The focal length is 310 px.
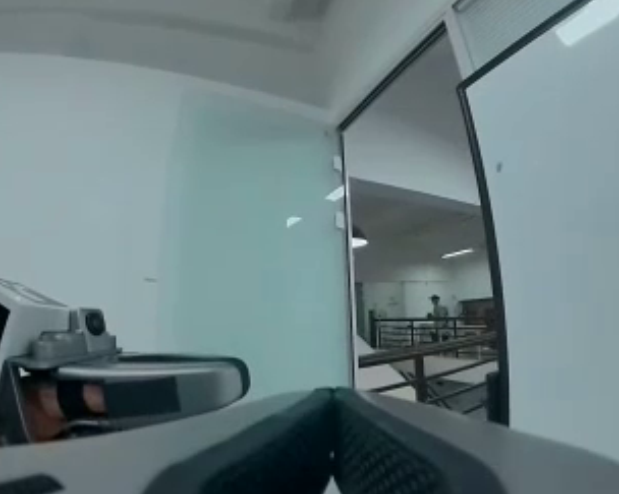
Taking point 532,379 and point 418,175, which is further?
point 418,175

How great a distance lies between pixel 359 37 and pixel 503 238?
1.66 metres

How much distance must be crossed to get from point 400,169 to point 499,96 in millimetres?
1768

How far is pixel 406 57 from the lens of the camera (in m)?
1.23

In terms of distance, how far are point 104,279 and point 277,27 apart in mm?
2086

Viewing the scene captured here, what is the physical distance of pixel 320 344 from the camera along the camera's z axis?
5.045ft

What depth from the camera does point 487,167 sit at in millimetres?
509

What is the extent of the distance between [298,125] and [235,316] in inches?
43.29

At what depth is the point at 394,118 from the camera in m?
2.20

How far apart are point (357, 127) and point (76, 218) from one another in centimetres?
175.8

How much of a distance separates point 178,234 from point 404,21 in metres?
1.47

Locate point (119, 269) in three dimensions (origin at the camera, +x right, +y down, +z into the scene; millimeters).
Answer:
(-830, 101, 1237)

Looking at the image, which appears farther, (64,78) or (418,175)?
(418,175)

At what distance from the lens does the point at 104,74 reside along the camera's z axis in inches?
51.94

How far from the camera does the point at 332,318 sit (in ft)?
5.21

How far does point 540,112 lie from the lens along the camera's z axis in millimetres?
403

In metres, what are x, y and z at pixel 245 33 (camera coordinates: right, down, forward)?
(-0.483, -1.532, 1.926)

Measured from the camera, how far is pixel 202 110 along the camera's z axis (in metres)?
1.48

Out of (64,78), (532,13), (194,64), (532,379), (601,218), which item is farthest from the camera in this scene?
(194,64)

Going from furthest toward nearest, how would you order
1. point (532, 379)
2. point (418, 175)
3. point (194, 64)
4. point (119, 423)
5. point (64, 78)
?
point (418, 175) → point (194, 64) → point (64, 78) → point (532, 379) → point (119, 423)

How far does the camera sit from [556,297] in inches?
14.98

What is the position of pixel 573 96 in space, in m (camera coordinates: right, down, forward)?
(0.404, -0.232, 0.347)

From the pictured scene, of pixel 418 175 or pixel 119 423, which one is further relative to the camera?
pixel 418 175
